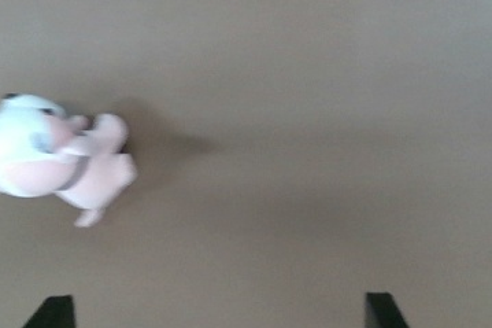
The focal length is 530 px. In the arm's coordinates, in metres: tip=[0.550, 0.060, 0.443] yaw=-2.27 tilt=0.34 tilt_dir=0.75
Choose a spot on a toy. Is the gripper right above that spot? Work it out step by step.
Toy: at (37, 151)
Going straight down, the gripper lands at: (374, 134)
Offset right in the image ≈ -0.323 m
Offset up in the image ≈ -0.006 m
Image right, in the arm's axes = (cos(yaw), sin(yaw)) = (cos(-2.27), sin(-2.27)) = (-0.644, -0.765)
Image up, in the arm's axes = (-sin(yaw), cos(yaw)) = (0.765, -0.644)
Move = offset right × image right + offset up × image up = -0.323 × (-0.644, -0.765) + (-0.006) × (0.765, -0.644) = (0.203, 0.251) m
Target = tip + move = (0.550, 0.060) + (0.203, 0.251) = (0.753, 0.311) m
Length of the move = √(0.203² + 0.251²) = 0.323 m
Lined up (within 0.02 m)? 0.323 ≥ 0.02, so no
